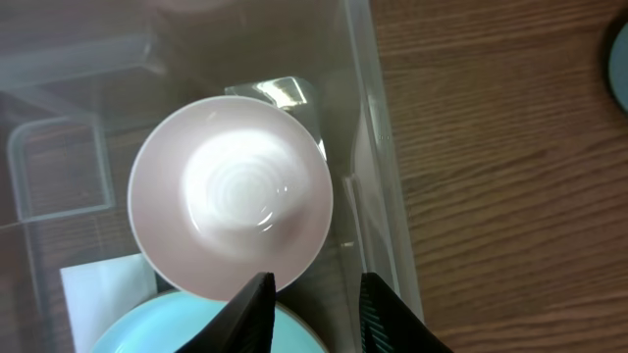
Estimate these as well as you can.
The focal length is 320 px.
Input: Could you tell me how far apart the spot at (339, 104) and the spot at (303, 292) really are? Report lengths in centimeters. Roughly is fine.
Output: about 15 cm
Input: I'd like the distance from the camera to the spot at (490, 116). Report lengths in centimeters. Roughly is fine.
Output: about 25 cm
Input: What's the camera's distance to the spot at (224, 194)? Report lengths in centimeters. Roughly is fine.
Output: about 22 cm
Input: Estimate the camera's range to the spot at (303, 292). Report lengths in centimeters. Roughly is fine.
Output: about 25 cm
Input: distance from camera to the spot at (339, 104)? Report lengths in centimeters. Roughly is fine.
Output: about 25 cm
Input: In this picture, how far from the camera is the spot at (525, 80)? Report lengths in centimeters. Roughly is fine.
Output: about 25 cm
